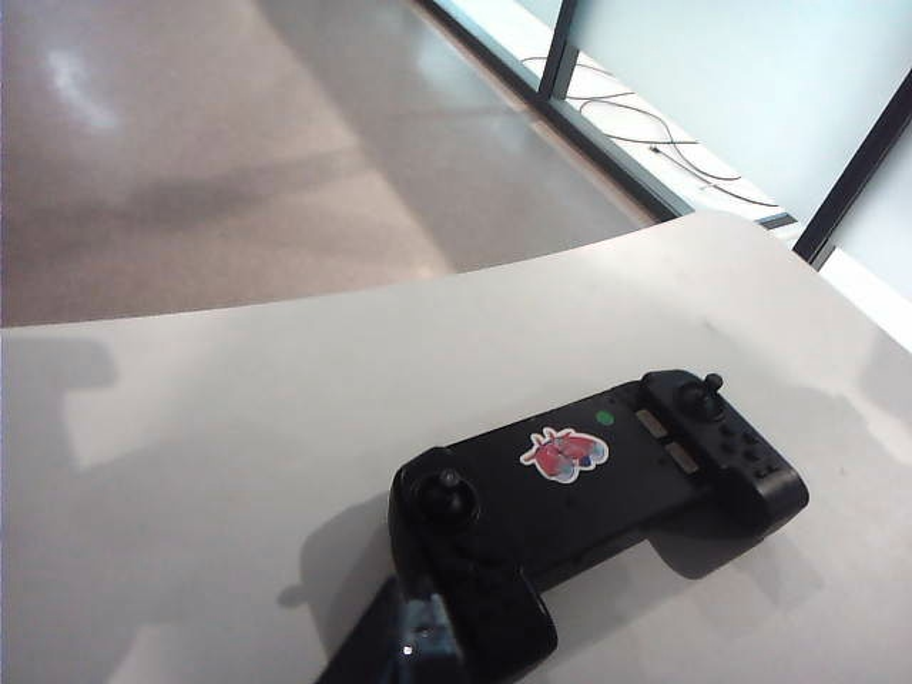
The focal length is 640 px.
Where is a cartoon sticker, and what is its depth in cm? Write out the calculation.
Pixel: (565, 452)
Edge pixels: (533, 445), (595, 465)
Apparent size = sqrt((595 - 533)**2 + (465 - 445)**2) = 65 px
True size ~ 3.5 cm
Depth = focal length * true size / apparent size = 640 * 3.5 / 65 = 34.5 cm
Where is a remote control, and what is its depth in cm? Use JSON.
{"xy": [505, 512], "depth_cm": 31.4}
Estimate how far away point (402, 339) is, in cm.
42.8
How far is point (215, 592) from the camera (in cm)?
29.2
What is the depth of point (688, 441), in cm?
36.7
